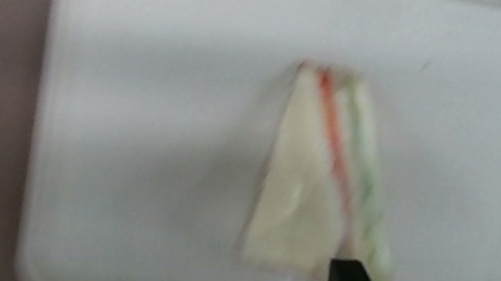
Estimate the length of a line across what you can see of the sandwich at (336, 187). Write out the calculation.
True size ≈ 13.6 cm
Endpoints: (309, 280), (367, 88)
Apparent size = √((367 - 309)² + (280 - 88)²) = 201 px
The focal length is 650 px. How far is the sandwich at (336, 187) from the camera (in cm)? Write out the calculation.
Depth = focal length × true size / apparent size = 650 × 13.6 / 201 = 44.0 cm
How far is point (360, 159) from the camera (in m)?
0.43
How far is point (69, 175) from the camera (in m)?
0.45
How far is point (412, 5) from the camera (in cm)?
44.7
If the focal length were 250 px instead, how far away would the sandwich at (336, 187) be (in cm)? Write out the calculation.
Depth = focal length × true size / apparent size = 250 × 13.6 / 201 = 16.9 cm
